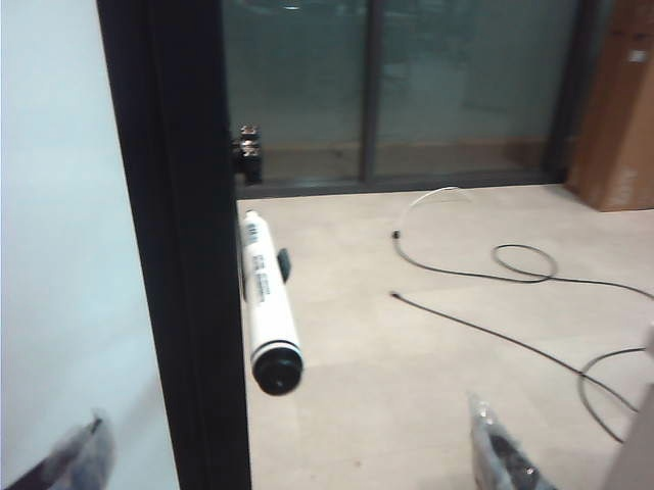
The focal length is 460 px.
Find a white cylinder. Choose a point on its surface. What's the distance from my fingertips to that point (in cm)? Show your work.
Where the fingertips would meet: pixel (289, 424), depth ≈ 9.6 cm
White cylinder: pixel (276, 354), depth ≈ 13.6 cm
Forward = object depth - fingertip depth = 13.6 - 9.6 = 4.0 cm
Right of the fingertips ≈ -0.8 cm
Down from the fingertips ≈ -0.4 cm
Straight-line distance = √(forward² + right² + down²) = √(4.0² + (-0.8)² + (-0.4)²) = 4.1 cm
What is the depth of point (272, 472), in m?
1.016
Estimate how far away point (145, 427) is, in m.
0.216
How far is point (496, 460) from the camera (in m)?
0.084
